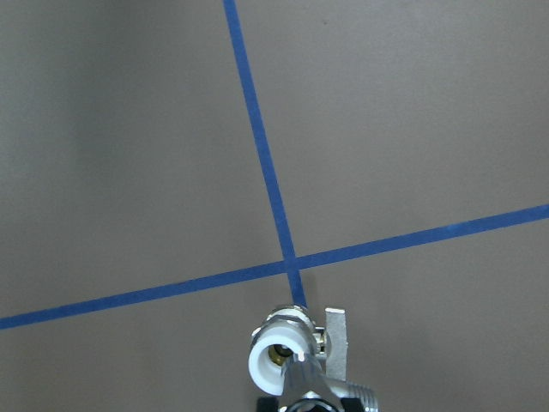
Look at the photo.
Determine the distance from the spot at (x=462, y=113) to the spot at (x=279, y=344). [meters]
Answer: Roughly 0.221m.
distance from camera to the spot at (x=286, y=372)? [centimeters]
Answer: The camera is 18.8cm from the spot at (x=286, y=372).
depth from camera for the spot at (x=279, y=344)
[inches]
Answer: Depth: 9.4in.
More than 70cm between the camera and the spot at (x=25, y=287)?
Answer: No
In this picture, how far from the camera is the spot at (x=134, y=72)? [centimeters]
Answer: Around 35.1cm.
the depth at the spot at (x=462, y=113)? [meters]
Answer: I'd say 0.307m.
